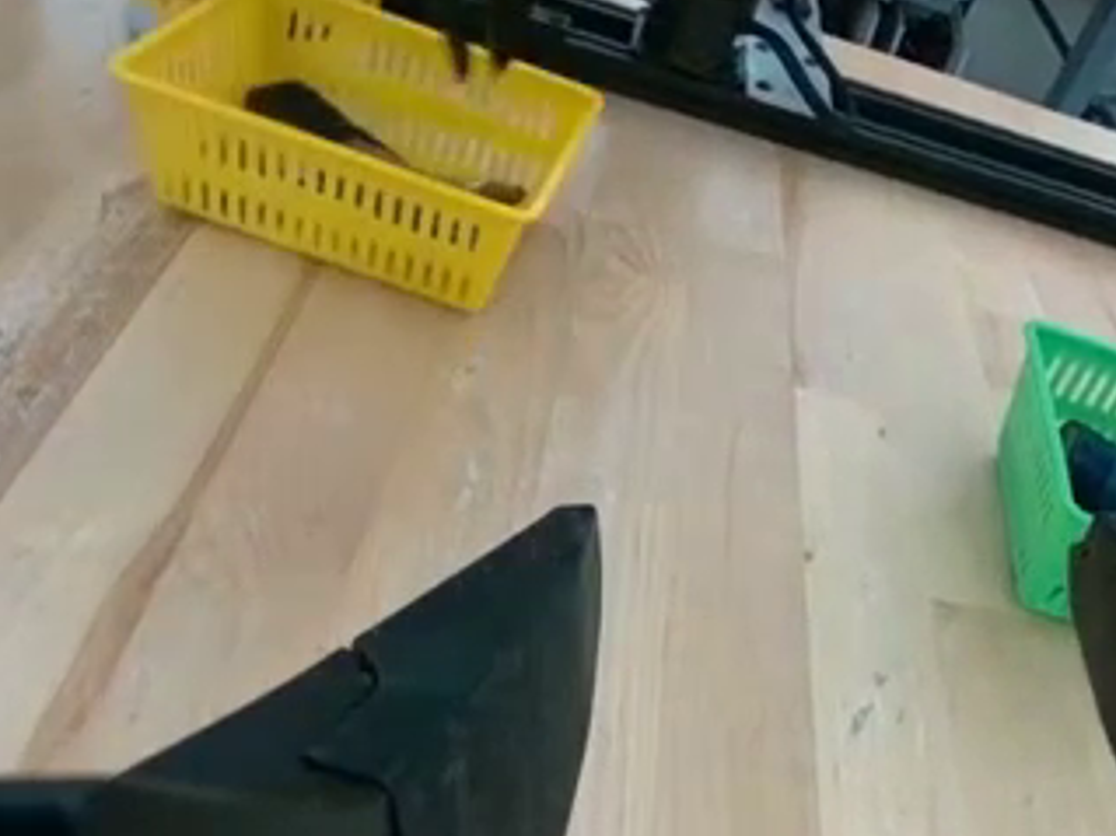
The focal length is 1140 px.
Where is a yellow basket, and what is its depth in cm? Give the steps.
Pixel: (372, 215)
Edge pixels: (121, 53), (546, 206)
Size in pixels = sqrt((546 - 121)^2 + (206 - 53)^2) = 452 px
Physical size ≈ 16.5 cm
Depth = focal length * physical size / size in pixels = 1140 * 16.5 / 452 = 41.6 cm
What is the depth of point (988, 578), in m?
0.406
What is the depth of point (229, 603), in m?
0.299
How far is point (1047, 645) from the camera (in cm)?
38.8
